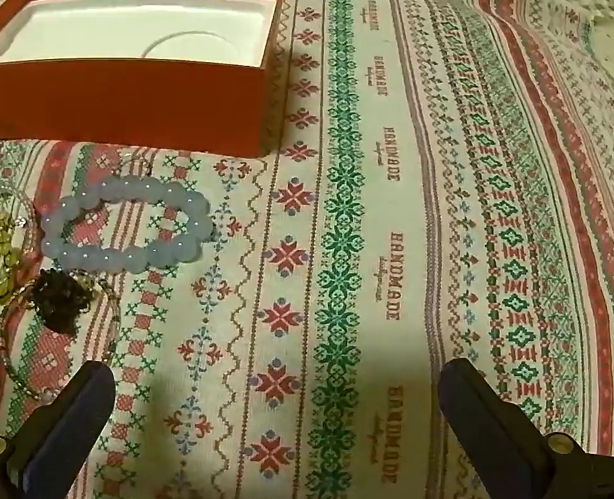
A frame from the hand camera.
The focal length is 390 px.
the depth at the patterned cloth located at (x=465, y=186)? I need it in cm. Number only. 19.9
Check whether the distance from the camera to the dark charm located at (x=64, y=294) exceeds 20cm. nope
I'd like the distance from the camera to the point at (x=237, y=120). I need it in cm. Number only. 16.6
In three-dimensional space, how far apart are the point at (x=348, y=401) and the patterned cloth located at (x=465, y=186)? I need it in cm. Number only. 13.0
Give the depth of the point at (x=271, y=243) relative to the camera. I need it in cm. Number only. 17.2
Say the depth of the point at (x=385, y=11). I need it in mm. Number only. 264
